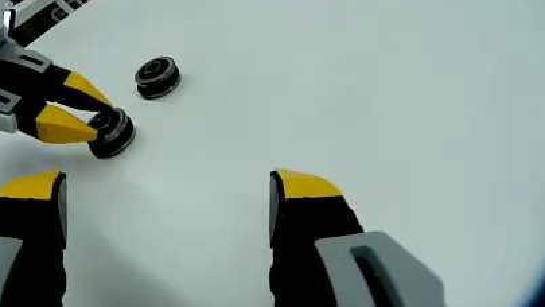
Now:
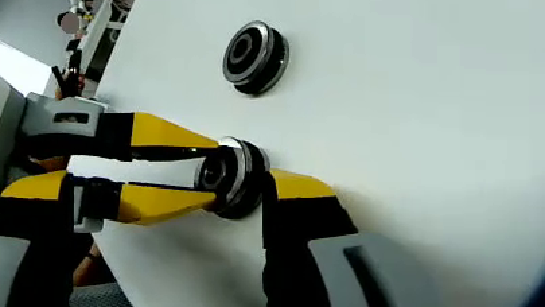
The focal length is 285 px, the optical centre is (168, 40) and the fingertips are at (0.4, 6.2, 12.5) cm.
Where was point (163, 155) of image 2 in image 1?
[76, 101]
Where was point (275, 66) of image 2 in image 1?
[165, 87]
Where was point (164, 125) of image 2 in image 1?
[86, 83]
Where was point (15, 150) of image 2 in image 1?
out of view
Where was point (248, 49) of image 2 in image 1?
[156, 69]
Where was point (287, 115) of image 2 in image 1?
[157, 115]
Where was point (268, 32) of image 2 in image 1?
[172, 67]
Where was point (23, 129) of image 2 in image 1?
out of view
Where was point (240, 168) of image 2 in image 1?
[118, 125]
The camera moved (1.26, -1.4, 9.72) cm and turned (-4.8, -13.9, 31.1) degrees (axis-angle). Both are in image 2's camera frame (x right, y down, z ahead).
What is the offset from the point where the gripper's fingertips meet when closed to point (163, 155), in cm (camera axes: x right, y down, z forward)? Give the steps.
Match in image 1: (76, 101)
Lens distortion: small
With the camera's turn undone = (76, 101) rotated by (4.8, 13.9, -31.1) degrees = (182, 95)
Disparity in y = 95 − 155 = -60 px
Pixels from centre = 95 − 40 = 55 px
Depth = (focal length × move down − pixels from centre × move ahead) / disparity = (285 × (-1.4) − 55 × 9.72) / (-60) = (-399 − 534.6) / (-60) = -933.6 / (-60) = 15.6 cm
Right of the camera ≈ -0.3 cm
Down from the camera ≈ 6.6 cm
Offset = (right, down, depth) − fingertips = (-0.3, 6.6, 15.6) − (0.4, 6.2, 12.5) = (-0.7, 0.4, 3.1) cm
If I closed now, would that point be between the fingertips? no
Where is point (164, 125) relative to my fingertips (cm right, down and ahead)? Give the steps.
Match in image 1: (86, 83)
Lens distortion: small
With the camera's turn undone = (86, 83) rotated by (4.8, 13.9, -31.1) degrees = (181, 76)
Disparity in y = 76 − 125 = -49 px
Pixels from centre = 76 − 40 = 36 px
Depth = (focal length × move down − pixels from centre × move ahead) / disparity = (285 × (-1.4) − 36 × 9.72) / (-49) = (-399 − 349.92) / (-49) = -748.92 / (-49) = 15.3 cm
Right of the camera = (x − centre x) × depth / focal length = (164 − 168) × 15.3 / 285 = -0.2 cm
Down from the camera = (y − centre y) × depth / focal length = (125 − 40) × 15.3 / 285 = 4.6 cm
Offset = (right, down, depth) − fingertips = (-0.2, 4.6, 15.3) − (0.4, 6.2, 12.5) = (-0.6, -1.6, 2.8) cm
If I closed now, would that point be between the fingertips? no
